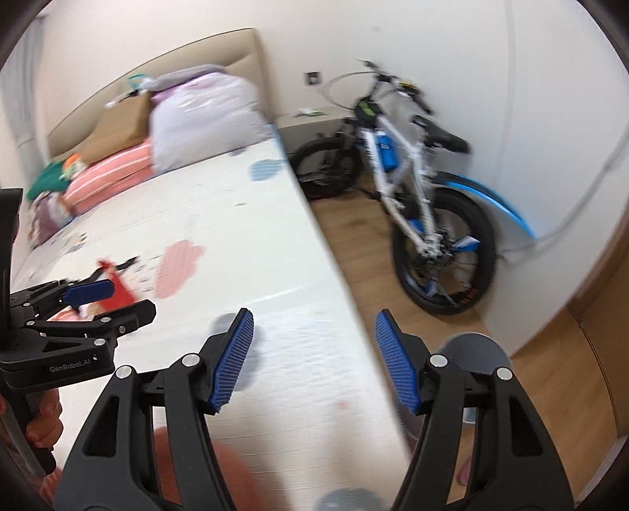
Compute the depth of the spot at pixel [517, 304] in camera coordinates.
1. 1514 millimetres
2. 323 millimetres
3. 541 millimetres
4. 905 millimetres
3
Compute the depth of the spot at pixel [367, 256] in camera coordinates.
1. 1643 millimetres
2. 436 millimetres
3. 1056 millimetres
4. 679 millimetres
3
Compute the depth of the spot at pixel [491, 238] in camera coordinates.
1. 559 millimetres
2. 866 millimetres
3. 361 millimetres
1
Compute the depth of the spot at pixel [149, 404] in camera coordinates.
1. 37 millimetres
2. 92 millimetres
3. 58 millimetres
3
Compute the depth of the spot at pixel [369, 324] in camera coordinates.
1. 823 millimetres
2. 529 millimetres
1
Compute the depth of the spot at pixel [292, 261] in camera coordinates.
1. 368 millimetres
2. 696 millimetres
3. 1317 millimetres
1
